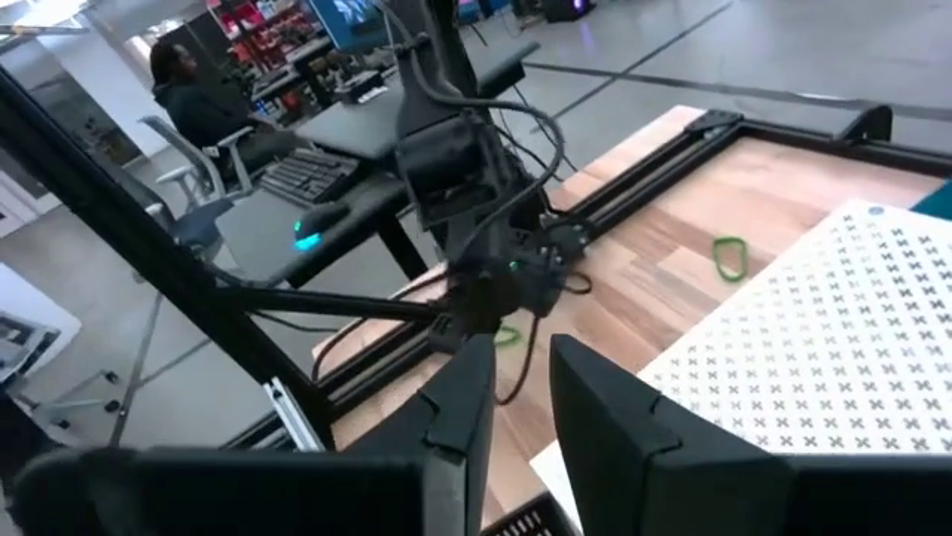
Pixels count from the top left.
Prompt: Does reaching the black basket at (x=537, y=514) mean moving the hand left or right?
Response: right

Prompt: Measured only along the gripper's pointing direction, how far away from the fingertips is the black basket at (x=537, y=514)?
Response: 0.200 m

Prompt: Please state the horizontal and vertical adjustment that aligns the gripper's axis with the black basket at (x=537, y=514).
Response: right: 0.039 m, down: 0.266 m

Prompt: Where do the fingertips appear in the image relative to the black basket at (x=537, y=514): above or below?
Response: above

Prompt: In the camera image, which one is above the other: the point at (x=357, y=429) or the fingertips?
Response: the fingertips

